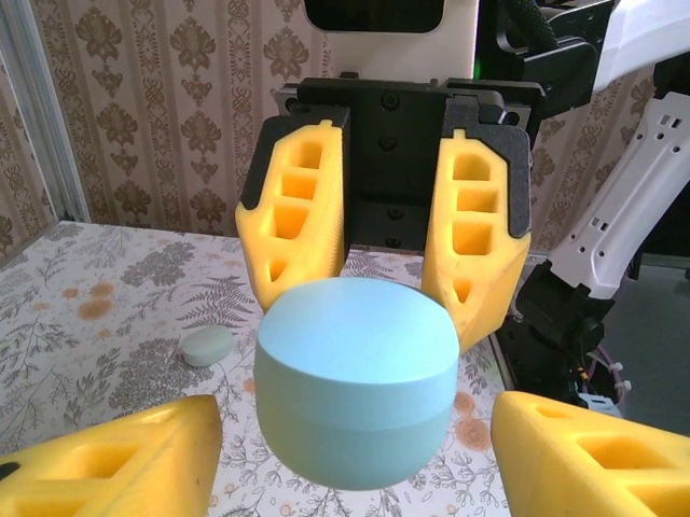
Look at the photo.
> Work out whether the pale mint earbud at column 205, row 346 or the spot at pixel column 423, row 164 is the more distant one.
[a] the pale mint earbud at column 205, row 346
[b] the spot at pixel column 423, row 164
a
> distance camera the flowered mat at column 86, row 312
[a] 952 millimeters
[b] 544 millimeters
b
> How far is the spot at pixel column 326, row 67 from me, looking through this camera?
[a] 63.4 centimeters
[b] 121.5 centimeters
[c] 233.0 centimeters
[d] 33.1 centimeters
a
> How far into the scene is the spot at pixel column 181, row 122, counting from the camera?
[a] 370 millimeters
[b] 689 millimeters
b
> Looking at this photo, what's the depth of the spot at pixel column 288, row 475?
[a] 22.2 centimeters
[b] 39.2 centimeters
b
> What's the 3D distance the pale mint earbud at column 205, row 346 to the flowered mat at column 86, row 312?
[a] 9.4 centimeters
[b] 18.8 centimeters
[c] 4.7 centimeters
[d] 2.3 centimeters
b
